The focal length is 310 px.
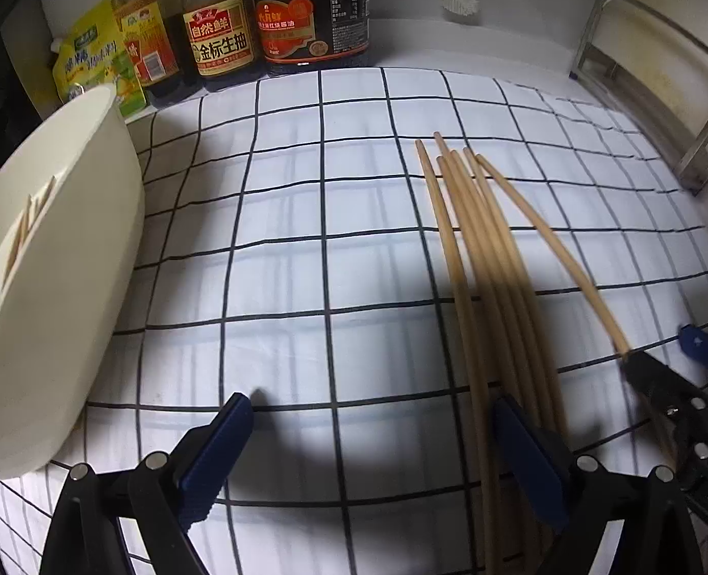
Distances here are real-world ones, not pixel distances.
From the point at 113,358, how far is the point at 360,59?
29.0cm

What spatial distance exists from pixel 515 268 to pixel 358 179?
0.10 meters

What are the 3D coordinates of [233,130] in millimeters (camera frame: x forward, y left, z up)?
(194, 88, 114)

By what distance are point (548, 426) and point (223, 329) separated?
0.480 feet

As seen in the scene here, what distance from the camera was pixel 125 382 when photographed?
4.65 inches

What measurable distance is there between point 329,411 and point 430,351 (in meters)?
0.05

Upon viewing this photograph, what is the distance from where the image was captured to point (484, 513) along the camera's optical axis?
89mm

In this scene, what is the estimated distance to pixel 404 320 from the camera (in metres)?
0.13

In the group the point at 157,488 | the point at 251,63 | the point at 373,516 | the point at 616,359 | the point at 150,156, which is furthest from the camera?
the point at 251,63

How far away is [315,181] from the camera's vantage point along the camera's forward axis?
0.17 m

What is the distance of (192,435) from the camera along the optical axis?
3.06 inches

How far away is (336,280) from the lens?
138 mm

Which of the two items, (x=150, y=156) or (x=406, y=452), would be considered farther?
(x=150, y=156)

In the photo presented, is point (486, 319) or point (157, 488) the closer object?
point (157, 488)

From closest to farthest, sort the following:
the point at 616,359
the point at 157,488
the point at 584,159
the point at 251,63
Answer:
the point at 157,488
the point at 616,359
the point at 584,159
the point at 251,63

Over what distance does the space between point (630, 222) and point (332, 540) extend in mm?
252

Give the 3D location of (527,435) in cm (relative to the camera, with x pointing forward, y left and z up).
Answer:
(7.7, -5.3, -4.4)

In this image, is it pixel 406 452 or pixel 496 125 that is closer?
pixel 406 452

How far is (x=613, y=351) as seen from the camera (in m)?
0.11

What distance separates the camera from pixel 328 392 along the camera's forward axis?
11.6 cm

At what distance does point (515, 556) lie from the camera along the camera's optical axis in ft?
0.25

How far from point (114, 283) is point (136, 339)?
1.19 inches

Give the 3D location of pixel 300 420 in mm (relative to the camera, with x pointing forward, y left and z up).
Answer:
(111, 21, -51)
